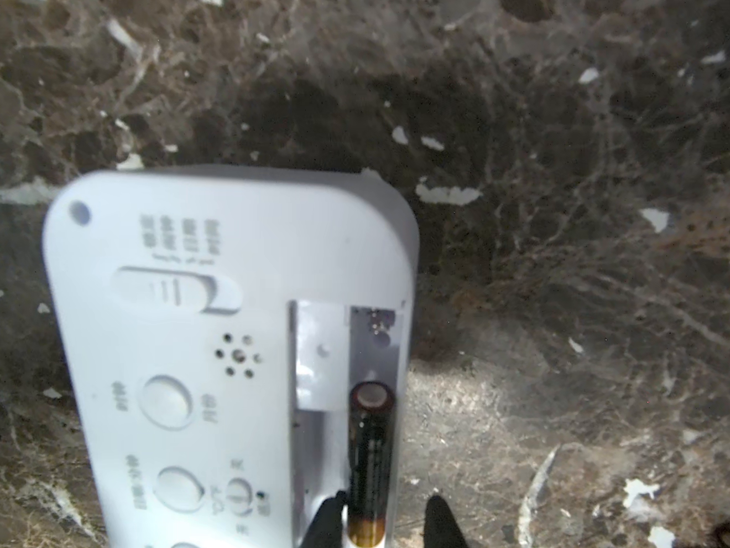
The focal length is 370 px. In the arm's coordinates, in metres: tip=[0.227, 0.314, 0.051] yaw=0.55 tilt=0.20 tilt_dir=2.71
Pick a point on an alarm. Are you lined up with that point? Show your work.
Alarm: pixel (199, 357)
Where the gripper would land: (382, 509)
Gap right in the picture ≈ -0.037 m
Gap up in the picture ≈ 0.043 m
Picture right, in the arm's axes = (cos(yaw), sin(yaw)) = (cos(0.55), sin(0.55)) = (0.853, 0.523)
Picture up, in the arm's axes = (-sin(yaw), cos(yaw)) = (-0.523, 0.853)
Move = gap right × picture right + gap up × picture up = -0.037 × (0.853, 0.523) + 0.043 × (-0.523, 0.853) = (-0.054, 0.017) m
Target = tip + move = (0.227, 0.314) + (-0.054, 0.017) = (0.173, 0.331) m
Length of the move = √((-0.054)² + 0.017²) = 0.057 m
Lined up (within 0.02 m)? 0.057 ≥ 0.02, so no
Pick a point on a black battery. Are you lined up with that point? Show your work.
Black battery: pixel (370, 450)
Where the gripper would land: (382, 509)
Gap right in the picture ≈ -0.001 m
Gap up in the picture ≈ 0.023 m
Picture right, in the arm's axes = (cos(yaw), sin(yaw)) = (cos(0.55), sin(0.55)) = (0.853, 0.523)
Picture up, in the arm's axes = (-sin(yaw), cos(yaw)) = (-0.523, 0.853)
Move = gap right × picture right + gap up × picture up = -0.001 × (0.853, 0.523) + 0.023 × (-0.523, 0.853) = (-0.013, 0.019) m
Target = tip + move = (0.227, 0.314) + (-0.013, 0.019) = (0.214, 0.333) m
Length of the move = √((-0.013)² + 0.019²) = 0.023 m
Lined up (within 0.02 m)? 0.023 ≥ 0.02, so no
